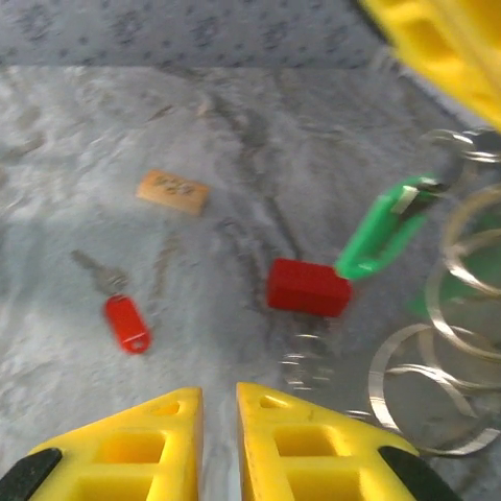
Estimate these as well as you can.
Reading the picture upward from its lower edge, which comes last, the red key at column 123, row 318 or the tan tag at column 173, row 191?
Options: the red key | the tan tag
the tan tag
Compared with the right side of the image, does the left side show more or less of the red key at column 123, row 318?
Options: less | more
more
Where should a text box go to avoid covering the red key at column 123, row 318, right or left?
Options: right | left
right
